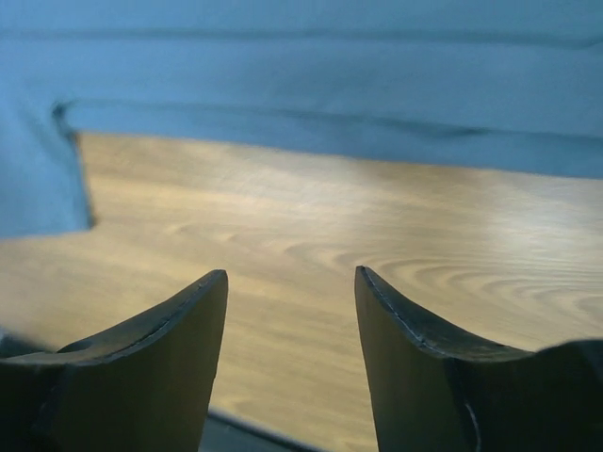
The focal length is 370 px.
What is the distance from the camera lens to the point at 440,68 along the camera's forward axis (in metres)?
0.182

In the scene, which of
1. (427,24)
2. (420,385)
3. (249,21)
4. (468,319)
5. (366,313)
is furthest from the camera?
(468,319)

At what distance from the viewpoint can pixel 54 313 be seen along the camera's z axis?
382mm

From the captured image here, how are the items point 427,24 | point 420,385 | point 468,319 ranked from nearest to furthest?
point 420,385, point 427,24, point 468,319

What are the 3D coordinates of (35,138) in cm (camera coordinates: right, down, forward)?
(-21.6, -7.2, 29.7)

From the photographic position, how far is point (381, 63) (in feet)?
0.623

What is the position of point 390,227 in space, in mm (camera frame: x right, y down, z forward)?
(52, -1, 224)

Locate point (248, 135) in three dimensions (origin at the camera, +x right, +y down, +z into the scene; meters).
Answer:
(-0.034, -0.057, 0.228)

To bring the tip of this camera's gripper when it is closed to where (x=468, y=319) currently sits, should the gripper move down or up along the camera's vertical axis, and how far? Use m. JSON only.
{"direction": "down", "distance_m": 0.037}

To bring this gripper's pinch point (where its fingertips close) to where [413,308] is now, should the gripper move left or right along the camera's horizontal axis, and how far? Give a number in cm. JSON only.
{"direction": "right", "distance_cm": 3.5}

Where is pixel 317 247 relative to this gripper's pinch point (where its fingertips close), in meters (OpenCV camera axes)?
(0.014, -0.007, 0.097)

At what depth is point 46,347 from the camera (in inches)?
16.28

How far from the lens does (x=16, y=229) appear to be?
35.0 centimetres

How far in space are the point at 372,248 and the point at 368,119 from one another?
78 mm

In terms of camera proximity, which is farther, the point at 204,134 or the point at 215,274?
the point at 204,134

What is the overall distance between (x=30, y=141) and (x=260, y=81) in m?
0.216

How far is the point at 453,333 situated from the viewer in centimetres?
8.1

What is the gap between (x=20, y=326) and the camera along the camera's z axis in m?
0.415

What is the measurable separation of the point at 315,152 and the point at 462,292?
12.1 centimetres

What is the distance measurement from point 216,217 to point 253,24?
0.417ft

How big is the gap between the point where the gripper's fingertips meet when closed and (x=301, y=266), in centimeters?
10.7

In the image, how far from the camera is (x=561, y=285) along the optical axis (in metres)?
0.201

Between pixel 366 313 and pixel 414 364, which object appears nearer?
pixel 414 364

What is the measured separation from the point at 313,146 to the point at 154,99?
4.42 inches

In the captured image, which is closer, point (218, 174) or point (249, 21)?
point (249, 21)

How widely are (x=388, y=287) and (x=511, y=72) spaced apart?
127 millimetres

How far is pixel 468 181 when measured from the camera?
0.199 m
